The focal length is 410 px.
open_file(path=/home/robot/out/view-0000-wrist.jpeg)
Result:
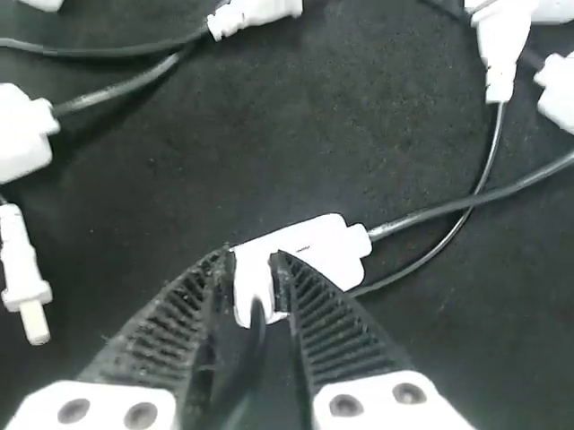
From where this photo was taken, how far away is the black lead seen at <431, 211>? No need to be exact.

Looks like 7 in.

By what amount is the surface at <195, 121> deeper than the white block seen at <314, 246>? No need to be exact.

Just about 1 in.

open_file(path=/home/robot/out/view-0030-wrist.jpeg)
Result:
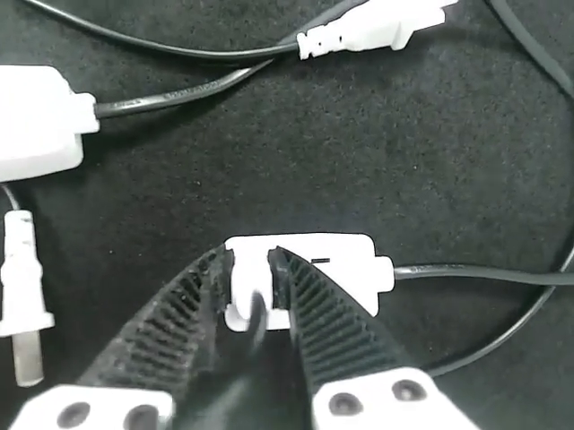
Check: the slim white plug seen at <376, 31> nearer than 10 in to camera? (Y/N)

Y

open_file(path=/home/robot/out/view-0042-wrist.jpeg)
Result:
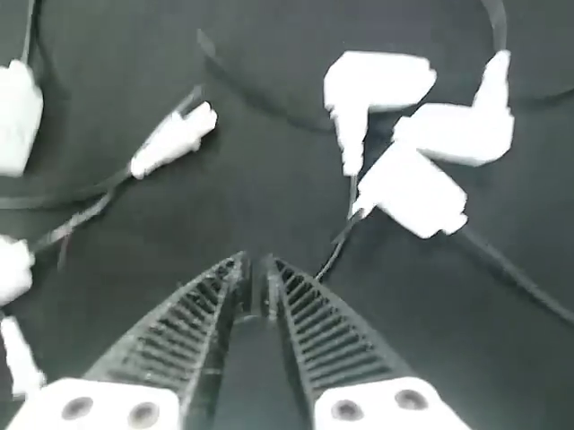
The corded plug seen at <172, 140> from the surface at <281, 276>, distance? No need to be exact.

About 5 in.

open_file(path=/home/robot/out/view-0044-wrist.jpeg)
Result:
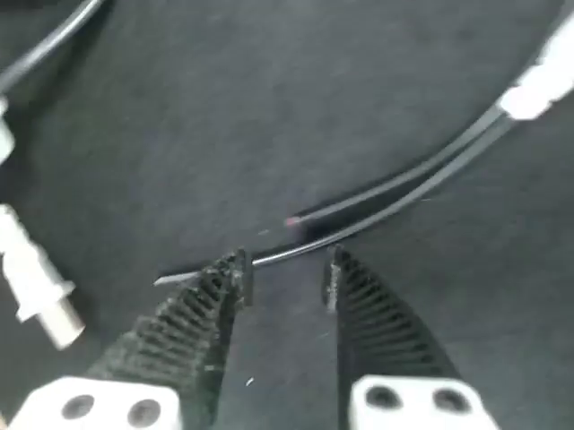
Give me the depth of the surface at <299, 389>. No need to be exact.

Approximately 7 in.

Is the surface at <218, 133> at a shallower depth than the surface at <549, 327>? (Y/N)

Y

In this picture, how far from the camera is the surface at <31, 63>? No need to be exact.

5 in.

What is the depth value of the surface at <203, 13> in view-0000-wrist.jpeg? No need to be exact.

Roughly 7 in.

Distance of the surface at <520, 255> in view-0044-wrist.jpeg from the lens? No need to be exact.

The depth is 6 in.

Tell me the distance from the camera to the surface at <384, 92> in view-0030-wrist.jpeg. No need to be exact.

The surface at <384, 92> in view-0030-wrist.jpeg sits about 6 in away.

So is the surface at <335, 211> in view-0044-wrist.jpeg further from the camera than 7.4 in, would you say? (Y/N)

N

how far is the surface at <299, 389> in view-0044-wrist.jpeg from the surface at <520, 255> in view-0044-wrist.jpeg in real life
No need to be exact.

Approximately 4 in.

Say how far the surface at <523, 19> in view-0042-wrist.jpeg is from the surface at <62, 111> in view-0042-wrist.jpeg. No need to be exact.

Around 11 in, point to point.

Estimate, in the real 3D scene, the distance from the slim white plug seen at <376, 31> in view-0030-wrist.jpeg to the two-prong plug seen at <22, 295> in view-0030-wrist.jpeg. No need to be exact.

About 5 in apart.

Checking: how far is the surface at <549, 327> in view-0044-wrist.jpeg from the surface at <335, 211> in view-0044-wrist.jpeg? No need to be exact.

They're about 4 in apart.

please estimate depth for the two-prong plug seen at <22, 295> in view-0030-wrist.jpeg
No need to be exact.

Around 5 in.

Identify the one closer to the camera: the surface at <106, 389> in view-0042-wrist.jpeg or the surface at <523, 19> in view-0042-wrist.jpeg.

The surface at <106, 389> in view-0042-wrist.jpeg is nearer the lens.

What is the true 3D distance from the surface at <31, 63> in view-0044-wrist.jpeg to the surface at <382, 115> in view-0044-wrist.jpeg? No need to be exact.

The distance is about 4 in.

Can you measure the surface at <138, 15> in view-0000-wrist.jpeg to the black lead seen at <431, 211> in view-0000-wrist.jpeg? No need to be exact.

Straight line: 6 in.

